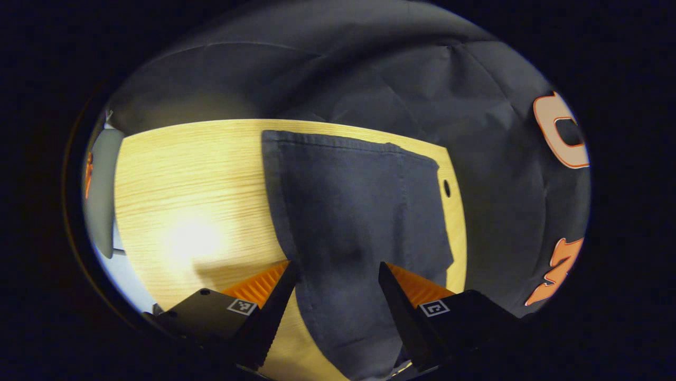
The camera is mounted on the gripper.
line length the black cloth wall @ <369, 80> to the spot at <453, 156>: 47.3 cm
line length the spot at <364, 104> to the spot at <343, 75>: 17.5 cm
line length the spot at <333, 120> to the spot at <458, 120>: 57.0 cm
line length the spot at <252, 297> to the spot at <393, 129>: 81.1 cm
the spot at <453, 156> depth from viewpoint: 54.0 cm
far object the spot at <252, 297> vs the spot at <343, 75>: the spot at <343, 75>
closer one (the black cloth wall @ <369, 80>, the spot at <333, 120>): the black cloth wall @ <369, 80>
